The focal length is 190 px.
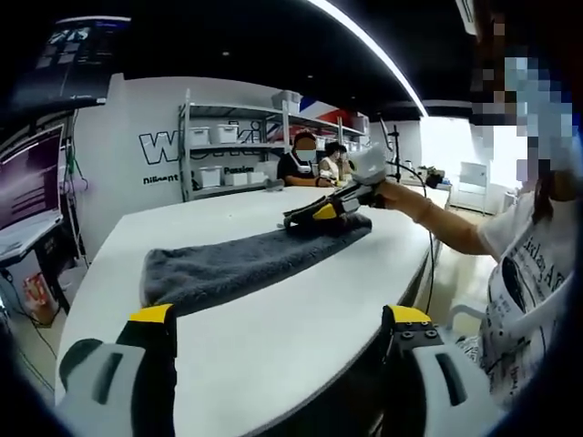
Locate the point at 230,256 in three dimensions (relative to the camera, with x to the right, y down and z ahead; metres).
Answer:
(-0.099, 0.063, 0.326)

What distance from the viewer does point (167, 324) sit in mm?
81

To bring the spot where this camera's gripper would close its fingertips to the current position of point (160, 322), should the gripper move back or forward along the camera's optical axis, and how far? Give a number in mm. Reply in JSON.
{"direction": "back", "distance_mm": 47}

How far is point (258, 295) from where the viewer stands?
24.7cm

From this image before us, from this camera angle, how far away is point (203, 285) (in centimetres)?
22.4

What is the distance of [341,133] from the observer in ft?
11.590

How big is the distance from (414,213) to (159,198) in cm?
279.9

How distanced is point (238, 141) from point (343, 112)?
10.431 ft

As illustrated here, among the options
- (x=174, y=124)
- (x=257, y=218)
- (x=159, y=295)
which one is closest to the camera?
(x=159, y=295)

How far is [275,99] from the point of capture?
111.00 inches

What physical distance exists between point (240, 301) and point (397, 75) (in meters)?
3.597

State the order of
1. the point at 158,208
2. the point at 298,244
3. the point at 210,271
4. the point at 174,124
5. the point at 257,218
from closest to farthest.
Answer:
1. the point at 210,271
2. the point at 298,244
3. the point at 257,218
4. the point at 158,208
5. the point at 174,124

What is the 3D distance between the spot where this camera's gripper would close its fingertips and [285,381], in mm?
86

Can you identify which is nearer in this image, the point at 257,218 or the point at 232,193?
the point at 257,218

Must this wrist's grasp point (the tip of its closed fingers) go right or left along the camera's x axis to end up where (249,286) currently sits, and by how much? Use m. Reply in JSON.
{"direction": "left", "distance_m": 0.050}

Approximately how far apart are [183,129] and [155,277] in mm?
2619

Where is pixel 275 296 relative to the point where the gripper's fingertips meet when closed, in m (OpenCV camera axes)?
(-0.013, 0.052, 0.121)

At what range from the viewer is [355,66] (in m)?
2.561

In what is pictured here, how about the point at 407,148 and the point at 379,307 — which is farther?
the point at 407,148

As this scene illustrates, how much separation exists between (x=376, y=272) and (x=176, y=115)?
304.1 centimetres

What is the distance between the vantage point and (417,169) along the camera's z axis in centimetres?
295.3

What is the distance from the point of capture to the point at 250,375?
12.6cm

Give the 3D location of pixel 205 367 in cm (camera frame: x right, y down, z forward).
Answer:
(-7.6, 13.7, 12.8)

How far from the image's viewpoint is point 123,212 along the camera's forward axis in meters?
1.848

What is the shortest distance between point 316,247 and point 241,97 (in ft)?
10.830

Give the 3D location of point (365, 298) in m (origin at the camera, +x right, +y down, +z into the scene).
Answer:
(0.105, 0.103, 0.226)
